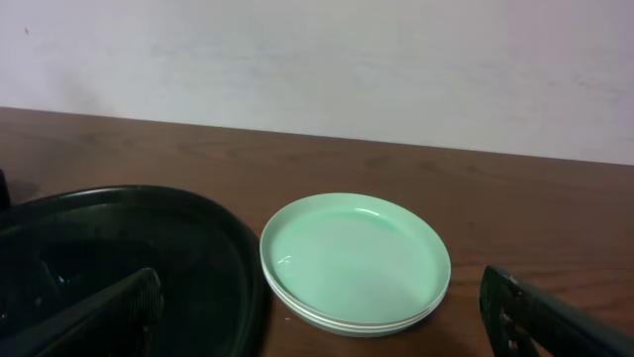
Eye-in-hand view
Report the distance the top plate at (355,257) lies ahead of the fingertips along the gripper's heading. Give it in cm.
20.0 cm in the pointing direction.

how far left or right do the fingers have to go to be in line with the top plate at (355,257)
Give it in cm.
That's 4.2 cm right.

